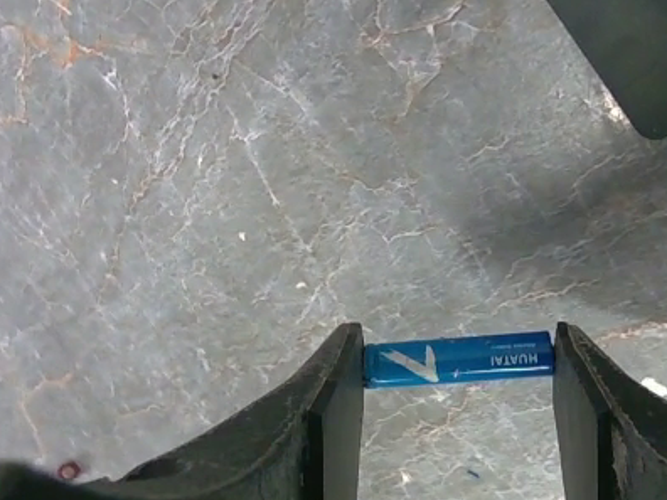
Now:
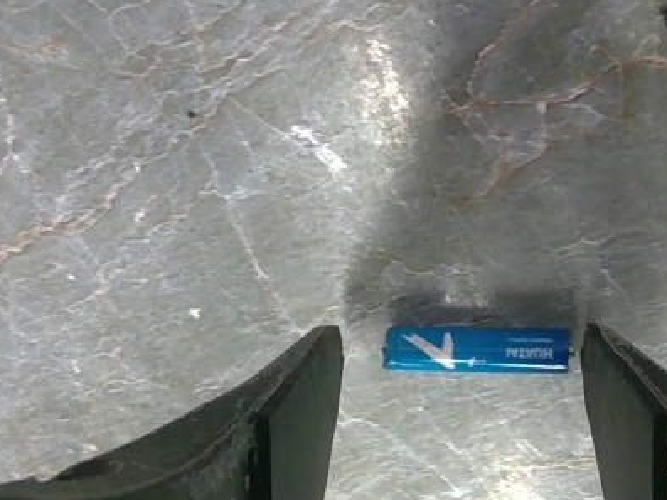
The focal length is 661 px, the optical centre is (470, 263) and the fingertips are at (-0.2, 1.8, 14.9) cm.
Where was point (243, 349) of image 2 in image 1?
[274, 264]
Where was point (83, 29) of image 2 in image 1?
[150, 24]
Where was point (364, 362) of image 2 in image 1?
[352, 273]
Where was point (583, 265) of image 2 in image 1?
[491, 170]
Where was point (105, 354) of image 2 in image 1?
[197, 273]
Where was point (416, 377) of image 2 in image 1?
[390, 285]
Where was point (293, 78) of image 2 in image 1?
[267, 37]
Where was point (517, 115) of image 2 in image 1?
[415, 40]
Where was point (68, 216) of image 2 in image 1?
[163, 166]
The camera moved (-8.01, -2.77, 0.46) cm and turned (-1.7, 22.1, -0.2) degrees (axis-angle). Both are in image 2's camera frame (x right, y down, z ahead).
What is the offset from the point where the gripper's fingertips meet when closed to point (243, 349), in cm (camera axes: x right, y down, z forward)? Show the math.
Same point in image 1: (274, 264)
Lens distortion: small
Without the rotation = (274, 264) rotated by (1.7, -22.1, 0.2) degrees = (-58, 241)
Parallax in x = -58 - 243 = -301 px
Pixels from centre = -58 - 470 = -528 px
Depth = (focal length · move right - pixels from centre · move ahead) / parallax = (661 · (-8.01) - (-528) · 0.46) / (-301) = (-5294.61 - (-242.88)) / (-301) = -5051.73 / (-301) = 16.8 cm
Right of the camera = (x - centre x) · depth / focal length = (243 - 470) · 16.8 / 661 = -5.8 cm
Down from the camera = (y - centre y) · depth / focal length = (349 - 263) · 16.8 / 661 = 2.2 cm
From the fingertips = (right, down, depth) - fingertips = (-5.8, 2.2, 16.8) - (-0.2, 1.8, 14.9) = (-5.6, 0.4, 1.9) cm
Between the fingers? no
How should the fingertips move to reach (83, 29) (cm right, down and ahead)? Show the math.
Same point in image 1: (150, 24)
Lens distortion: small
Without the rotation = (150, 24) rotated by (1.7, -22.1, 0.2) degrees = (-270, -88)
Parallax in x = -270 - 83 = -353 px
Pixels from centre = -270 - 470 = -740 px
Depth = (focal length · move right - pixels from centre · move ahead) / parallax = (661 · (-8.01) - (-740) · 0.46) / (-353) = (-5294.61 - (-340.4)) / (-353) = -4954.21 / (-353) = 14.0 cm
Right of the camera = (x - centre x) · depth / focal length = (83 - 470) · 14.0 / 661 = -8.2 cm
Down from the camera = (y - centre y) · depth / focal length = (29 - 263) · 14.0 / 661 = -5.0 cm
From the fingertips = (right, down, depth) - fingertips = (-8.2, -5.0, 14.0) - (-0.2, 1.8, 14.9) = (-8.0, -6.8, -0.9) cm
Between the fingers? no
